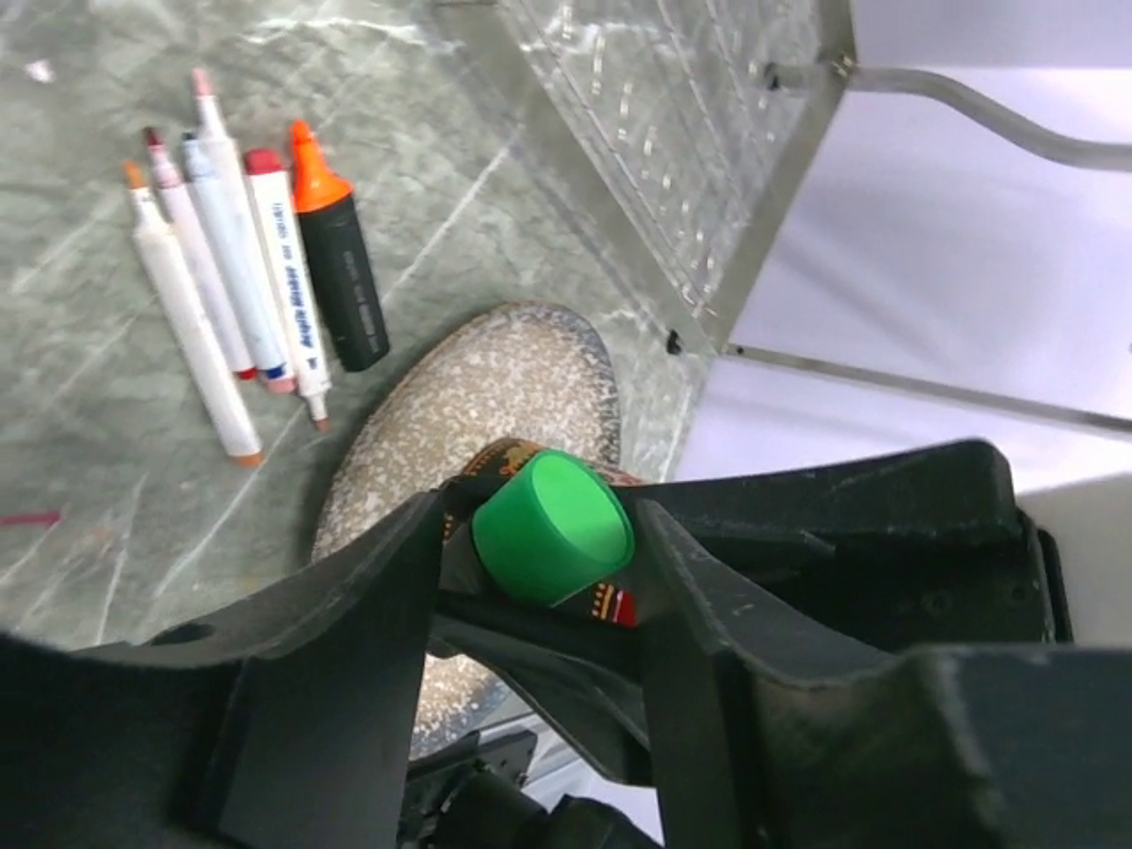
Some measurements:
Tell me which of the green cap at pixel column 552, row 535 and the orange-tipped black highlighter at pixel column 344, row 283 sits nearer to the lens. The green cap
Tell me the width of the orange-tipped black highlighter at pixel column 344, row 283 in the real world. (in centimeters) Approx. 2.2 centimeters
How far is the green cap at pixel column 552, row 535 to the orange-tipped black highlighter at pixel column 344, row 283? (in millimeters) Approx. 188 millimeters
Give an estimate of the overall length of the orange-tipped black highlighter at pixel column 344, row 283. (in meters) Approx. 0.098 meters
